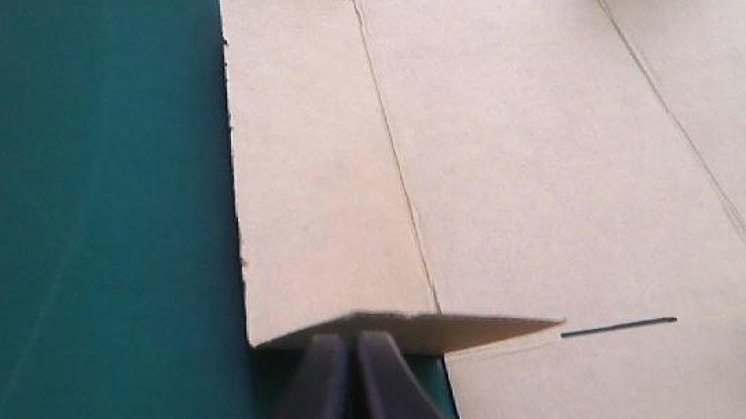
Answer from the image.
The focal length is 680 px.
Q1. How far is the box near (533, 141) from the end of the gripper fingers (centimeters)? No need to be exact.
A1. 32 cm.

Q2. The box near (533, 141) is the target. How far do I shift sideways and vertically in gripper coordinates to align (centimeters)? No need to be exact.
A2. Right: 11 cm, down: 4 cm.

